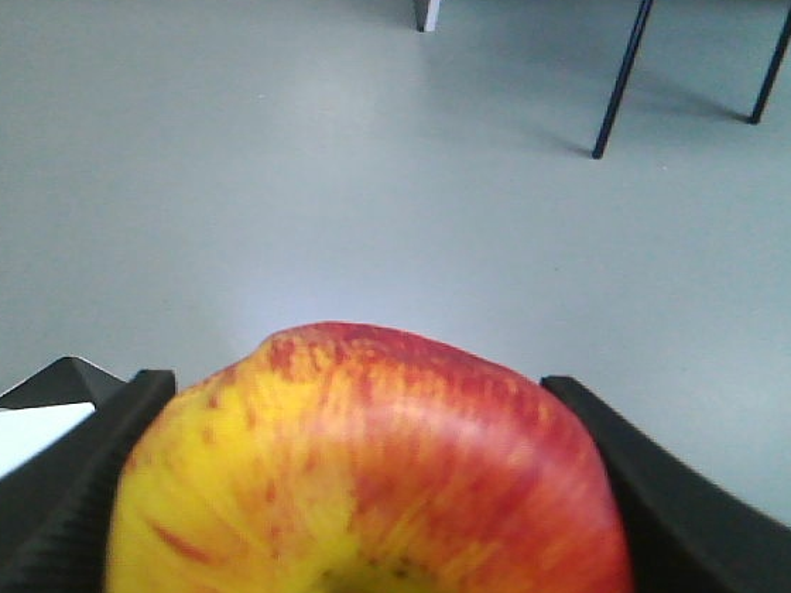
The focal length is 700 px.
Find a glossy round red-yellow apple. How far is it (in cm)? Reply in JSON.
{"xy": [360, 466], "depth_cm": 7.8}
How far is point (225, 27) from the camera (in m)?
1.451
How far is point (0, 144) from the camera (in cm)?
130.3
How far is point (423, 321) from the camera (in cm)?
122.6
